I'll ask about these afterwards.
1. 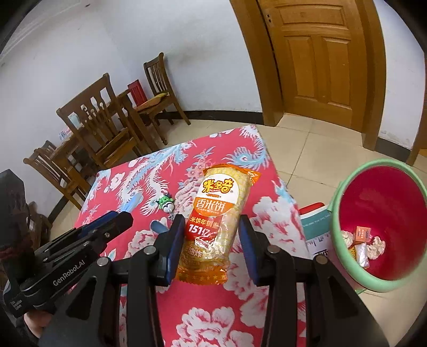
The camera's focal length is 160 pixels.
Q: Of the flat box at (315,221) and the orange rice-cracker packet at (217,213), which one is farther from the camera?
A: the flat box
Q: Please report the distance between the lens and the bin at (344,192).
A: 224 millimetres
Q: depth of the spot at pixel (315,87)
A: 997 millimetres
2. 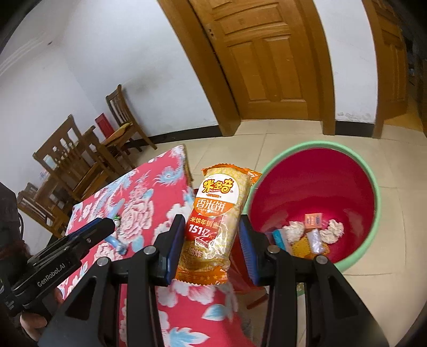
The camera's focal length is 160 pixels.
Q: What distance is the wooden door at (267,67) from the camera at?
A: 1040 millimetres
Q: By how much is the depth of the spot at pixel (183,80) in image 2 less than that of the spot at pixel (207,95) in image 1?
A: 323 millimetres
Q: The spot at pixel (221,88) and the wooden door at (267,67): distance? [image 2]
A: 440 millimetres
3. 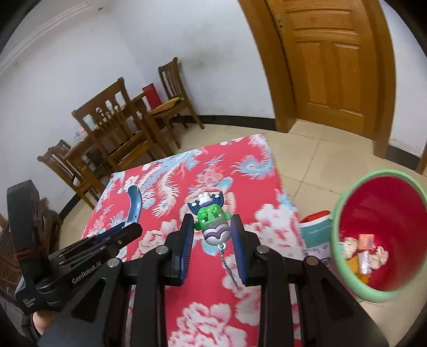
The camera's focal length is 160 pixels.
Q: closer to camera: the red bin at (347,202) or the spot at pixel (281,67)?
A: the red bin at (347,202)
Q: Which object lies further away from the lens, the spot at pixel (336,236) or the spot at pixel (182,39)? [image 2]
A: the spot at pixel (182,39)
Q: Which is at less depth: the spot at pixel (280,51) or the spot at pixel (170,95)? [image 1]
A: the spot at pixel (280,51)
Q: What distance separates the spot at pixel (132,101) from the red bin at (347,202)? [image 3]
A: 1372 millimetres
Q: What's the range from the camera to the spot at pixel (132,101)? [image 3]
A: 1079 millimetres
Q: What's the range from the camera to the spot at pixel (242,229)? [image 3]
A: 100 millimetres
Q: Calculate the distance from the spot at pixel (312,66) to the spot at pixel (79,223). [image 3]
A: 2938 millimetres
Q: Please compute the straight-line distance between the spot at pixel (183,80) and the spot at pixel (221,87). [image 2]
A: 335 millimetres
